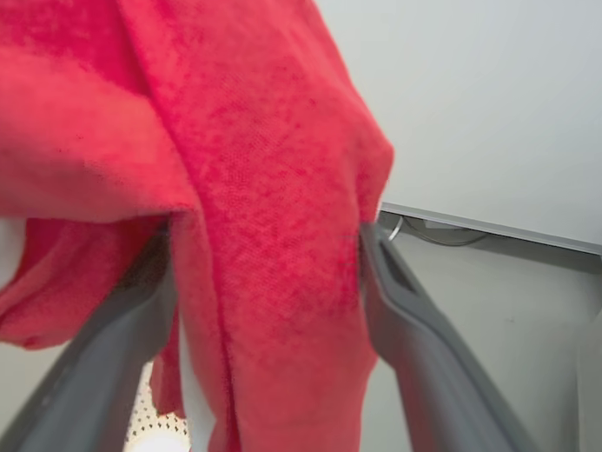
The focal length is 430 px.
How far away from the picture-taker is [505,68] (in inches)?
22.48

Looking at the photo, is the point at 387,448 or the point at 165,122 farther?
the point at 387,448

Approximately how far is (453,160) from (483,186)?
66mm

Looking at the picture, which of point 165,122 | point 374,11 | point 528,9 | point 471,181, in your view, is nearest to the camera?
point 165,122

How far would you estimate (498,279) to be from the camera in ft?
2.452

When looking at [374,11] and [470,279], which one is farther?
[470,279]

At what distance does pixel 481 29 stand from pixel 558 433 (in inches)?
20.58

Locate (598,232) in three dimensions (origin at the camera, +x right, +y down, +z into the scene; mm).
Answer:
(463, 10, 681)

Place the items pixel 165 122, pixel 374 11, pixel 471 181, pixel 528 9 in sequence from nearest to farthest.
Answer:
pixel 165 122
pixel 528 9
pixel 374 11
pixel 471 181

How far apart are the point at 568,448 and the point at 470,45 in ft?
1.717

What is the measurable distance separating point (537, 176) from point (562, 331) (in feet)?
0.791

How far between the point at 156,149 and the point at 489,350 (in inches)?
26.09

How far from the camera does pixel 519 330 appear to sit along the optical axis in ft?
2.195

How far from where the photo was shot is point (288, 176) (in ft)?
0.311

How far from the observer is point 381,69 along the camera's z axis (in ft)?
2.048

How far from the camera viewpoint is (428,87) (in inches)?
24.40

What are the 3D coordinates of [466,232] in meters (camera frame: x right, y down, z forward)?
(0.311, 0.011, 0.822)

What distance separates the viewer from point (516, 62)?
1.840ft

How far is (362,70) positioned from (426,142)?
0.500 feet

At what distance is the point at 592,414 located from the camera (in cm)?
41.0

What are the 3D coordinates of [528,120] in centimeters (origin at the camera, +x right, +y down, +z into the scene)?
(31.7, -14.8, 60.5)

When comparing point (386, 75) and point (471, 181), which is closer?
point (386, 75)

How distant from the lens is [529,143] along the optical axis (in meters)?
0.626
